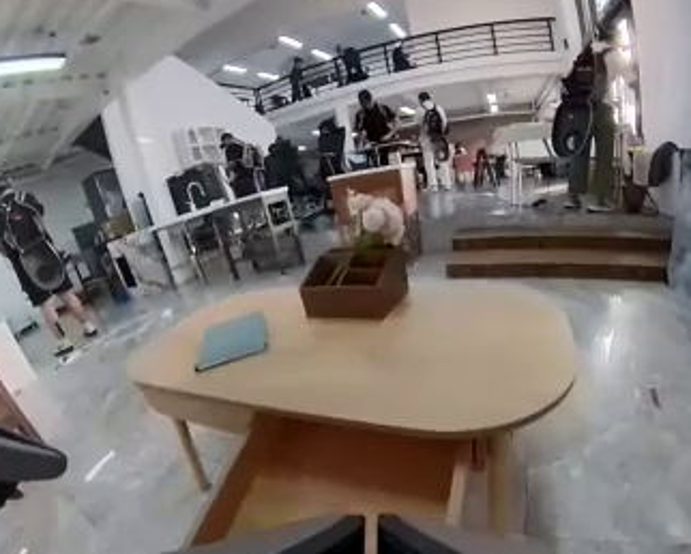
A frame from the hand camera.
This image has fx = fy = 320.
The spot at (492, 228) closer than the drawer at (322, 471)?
No.

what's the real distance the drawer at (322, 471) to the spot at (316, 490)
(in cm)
3.2 cm

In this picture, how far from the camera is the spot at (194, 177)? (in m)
3.650 m, roughly.

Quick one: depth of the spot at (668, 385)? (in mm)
Looks like 742 mm.

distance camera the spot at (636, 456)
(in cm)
It's roughly 55.8 cm from the lens.

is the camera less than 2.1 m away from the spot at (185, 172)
No.

